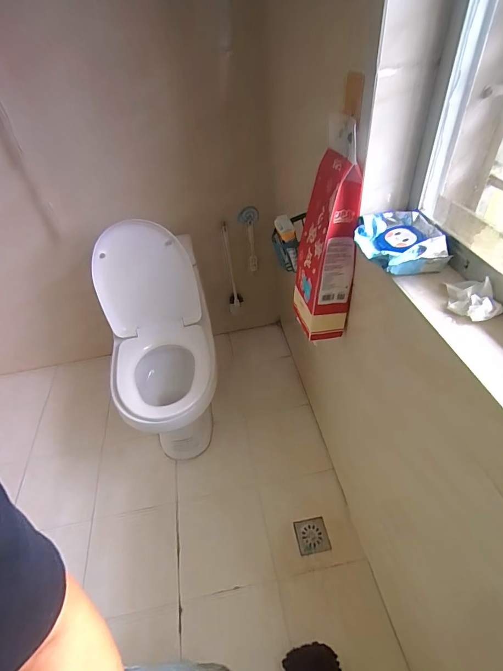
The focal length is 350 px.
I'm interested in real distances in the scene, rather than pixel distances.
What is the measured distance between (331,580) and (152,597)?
56.8 cm

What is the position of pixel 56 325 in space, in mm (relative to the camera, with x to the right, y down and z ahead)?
(-1070, -56, 1937)

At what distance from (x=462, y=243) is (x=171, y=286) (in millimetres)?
977

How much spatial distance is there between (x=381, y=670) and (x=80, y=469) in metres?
1.27

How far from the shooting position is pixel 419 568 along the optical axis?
3.572 feet

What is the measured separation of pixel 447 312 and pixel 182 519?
1171 millimetres

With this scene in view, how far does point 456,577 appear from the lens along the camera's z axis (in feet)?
3.39

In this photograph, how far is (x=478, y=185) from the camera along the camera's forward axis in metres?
0.73

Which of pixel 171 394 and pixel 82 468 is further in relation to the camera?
pixel 82 468

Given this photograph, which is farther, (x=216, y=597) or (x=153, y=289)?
(x=153, y=289)

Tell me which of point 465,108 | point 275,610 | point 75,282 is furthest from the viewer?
point 75,282

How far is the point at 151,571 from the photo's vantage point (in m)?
1.17

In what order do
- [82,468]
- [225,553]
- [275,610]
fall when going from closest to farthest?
1. [275,610]
2. [225,553]
3. [82,468]

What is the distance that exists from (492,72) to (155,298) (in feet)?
3.67

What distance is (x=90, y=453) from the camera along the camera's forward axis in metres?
1.58

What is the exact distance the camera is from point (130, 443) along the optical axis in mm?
1536

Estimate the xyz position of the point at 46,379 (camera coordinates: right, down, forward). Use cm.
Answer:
(-112.5, 24.3, 193.9)

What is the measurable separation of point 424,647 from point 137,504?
100.1 centimetres

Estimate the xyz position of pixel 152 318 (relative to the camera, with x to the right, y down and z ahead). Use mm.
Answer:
(-382, -65, 1370)

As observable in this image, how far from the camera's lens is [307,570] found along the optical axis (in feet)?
3.74

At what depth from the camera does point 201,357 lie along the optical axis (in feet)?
4.60

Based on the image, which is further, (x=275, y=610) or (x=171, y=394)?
(x=171, y=394)

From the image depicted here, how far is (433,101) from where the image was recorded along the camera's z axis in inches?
24.07
